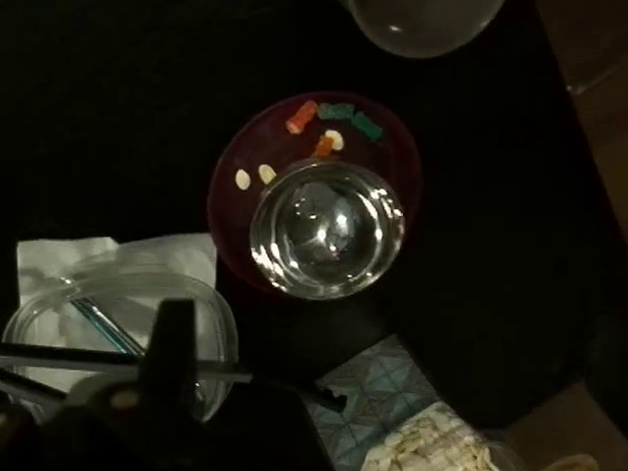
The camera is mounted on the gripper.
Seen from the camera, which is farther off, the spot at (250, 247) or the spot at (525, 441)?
Of the spot at (250, 247) and the spot at (525, 441), the camera is farther from the spot at (525, 441).
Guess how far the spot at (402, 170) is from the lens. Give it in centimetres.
Seen from the camera, the spot at (402, 170) lies at a depth of 63.5cm.
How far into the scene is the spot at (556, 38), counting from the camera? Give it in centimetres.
The spot at (556, 38) appears at a camera distance of 126.9cm.
